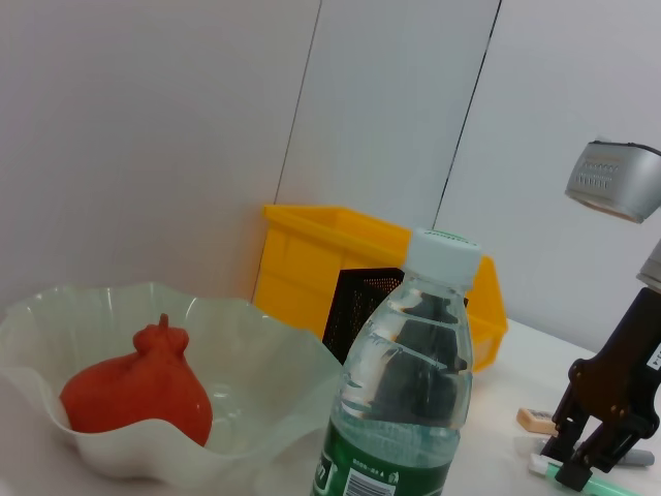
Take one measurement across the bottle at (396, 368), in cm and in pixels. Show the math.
Actual span ≈ 5.5 cm
Endpoints: (348, 356), (470, 387)
Apparent span = √((470 − 348)² + (387 − 356)²) = 126 px
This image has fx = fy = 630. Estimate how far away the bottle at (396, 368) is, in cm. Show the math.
Depth = focal length × actual span / apparent span = 630 × 5.5 / 126 = 27.5 cm
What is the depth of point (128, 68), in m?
0.445
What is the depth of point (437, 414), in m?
0.267
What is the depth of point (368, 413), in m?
0.269
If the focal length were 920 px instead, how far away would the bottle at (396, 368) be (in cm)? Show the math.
Depth = focal length × actual span / apparent span = 920 × 5.5 / 126 = 40.2 cm
